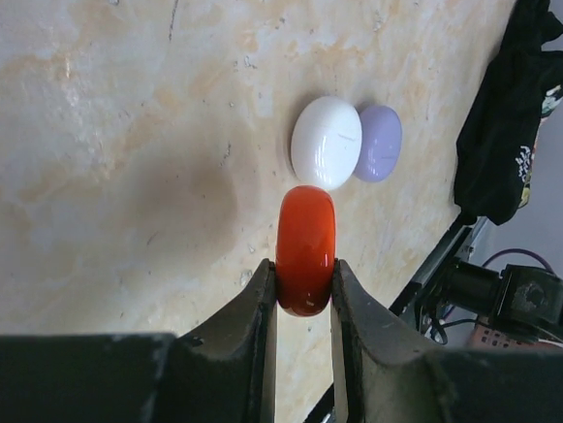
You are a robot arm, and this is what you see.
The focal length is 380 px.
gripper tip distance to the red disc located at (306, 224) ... 30 millimetres
